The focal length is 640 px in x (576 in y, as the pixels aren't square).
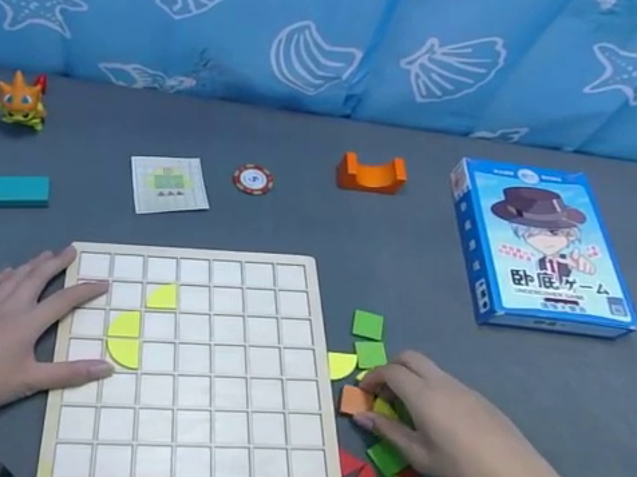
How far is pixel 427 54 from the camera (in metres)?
0.63

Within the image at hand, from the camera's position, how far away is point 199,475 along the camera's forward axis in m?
0.47

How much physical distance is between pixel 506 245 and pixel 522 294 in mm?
54

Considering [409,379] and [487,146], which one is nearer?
[409,379]

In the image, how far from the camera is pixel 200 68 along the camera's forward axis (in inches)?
26.00

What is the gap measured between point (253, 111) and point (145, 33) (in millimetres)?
152

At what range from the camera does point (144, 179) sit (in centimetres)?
59.8

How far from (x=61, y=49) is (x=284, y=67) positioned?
0.773ft

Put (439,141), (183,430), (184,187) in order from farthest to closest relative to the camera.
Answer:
(439,141), (184,187), (183,430)

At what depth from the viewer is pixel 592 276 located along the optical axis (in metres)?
0.63

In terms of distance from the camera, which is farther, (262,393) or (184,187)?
(184,187)

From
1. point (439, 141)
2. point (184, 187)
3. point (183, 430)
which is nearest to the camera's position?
point (183, 430)

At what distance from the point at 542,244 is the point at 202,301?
32.4cm

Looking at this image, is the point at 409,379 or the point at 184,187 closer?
the point at 409,379

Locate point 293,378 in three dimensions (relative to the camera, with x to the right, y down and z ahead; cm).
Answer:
(-2.2, 12.6, 53.0)

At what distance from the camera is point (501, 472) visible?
0.43 m

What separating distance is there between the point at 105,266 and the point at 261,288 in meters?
0.14

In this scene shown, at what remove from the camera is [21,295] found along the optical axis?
471 millimetres

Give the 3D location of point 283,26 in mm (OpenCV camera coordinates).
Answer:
(-33, -227, 604)

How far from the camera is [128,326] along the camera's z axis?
514 millimetres

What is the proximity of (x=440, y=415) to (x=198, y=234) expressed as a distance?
0.27m

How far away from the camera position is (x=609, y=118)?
0.73 meters

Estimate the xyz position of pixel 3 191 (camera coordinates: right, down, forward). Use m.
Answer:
(-0.287, -0.047, 0.541)
